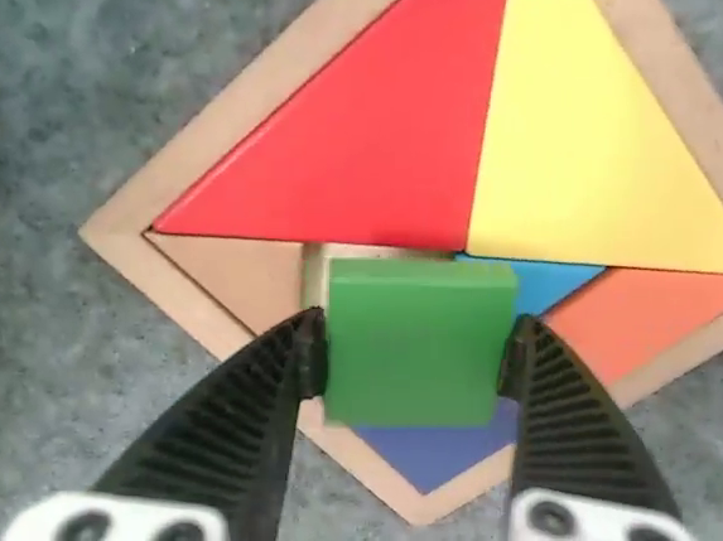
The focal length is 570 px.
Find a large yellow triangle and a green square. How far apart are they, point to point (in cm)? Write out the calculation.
Large yellow triangle: pixel (584, 149), depth ~ 11.7 cm
Green square: pixel (413, 339), depth ~ 11.7 cm
Difference in the image plane ~ 5.3 cm
Depth difference = 11.7 - 11.7 = 0.0 cm
Straight-line distance = sqrt(difference in the image plane**2 + depth difference**2) = sqrt(5.3**2 + 0.0**2) = 5.3 cm
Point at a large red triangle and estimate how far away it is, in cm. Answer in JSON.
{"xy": [356, 124], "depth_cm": 11.4}
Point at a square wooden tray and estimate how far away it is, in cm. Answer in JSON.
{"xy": [218, 114], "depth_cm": 11.5}
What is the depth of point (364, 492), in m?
0.165
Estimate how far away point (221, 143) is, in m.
0.117
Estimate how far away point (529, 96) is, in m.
0.113
